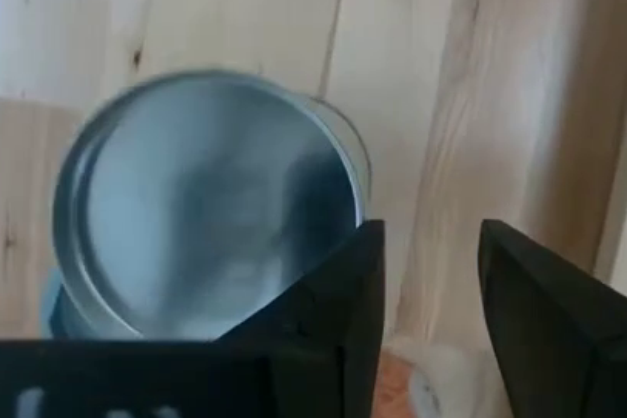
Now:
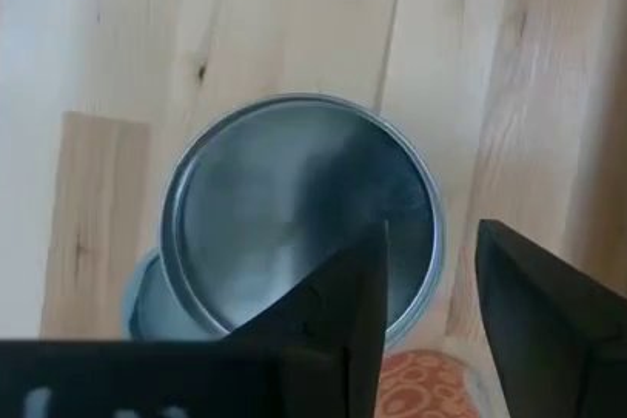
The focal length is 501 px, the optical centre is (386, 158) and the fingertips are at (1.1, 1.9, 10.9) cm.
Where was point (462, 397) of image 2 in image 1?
[404, 401]
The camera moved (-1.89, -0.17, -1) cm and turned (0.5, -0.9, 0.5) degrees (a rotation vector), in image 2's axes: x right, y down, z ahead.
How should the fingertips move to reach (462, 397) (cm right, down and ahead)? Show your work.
Same point in image 1: (404, 401)
Lens distortion: small
Corrected for the turn = (404, 401) rotated by (-0.5, 0.9, -0.5) degrees = (414, 406)
Parallax in x = 414 − 462 = -48 px
Pixels from centre = 414 − 386 = 28 px
Depth = (focal length × move right − pixels from centre × move ahead) / parallax = (501 × (-1.89) − 28 × (-1)) / (-48) = (-946.89 − (-28)) / (-48) = -918.89 / (-48) = 19.1 cm
Right of the camera = (x − centre x) × depth / focal length = (462 − 386) × 19.1 / 501 = 2.9 cm
Down from the camera = (y − centre y) × depth / focal length = (397 − 158) × 19.1 / 501 = 9.1 cm
From the fingertips = (right, down, depth) − fingertips = (2.9, 9.1, 19.1) − (1.1, 1.9, 10.9) = (1.8, 7.2, 8.2) cm
Would closing now pinch that exact spot? no
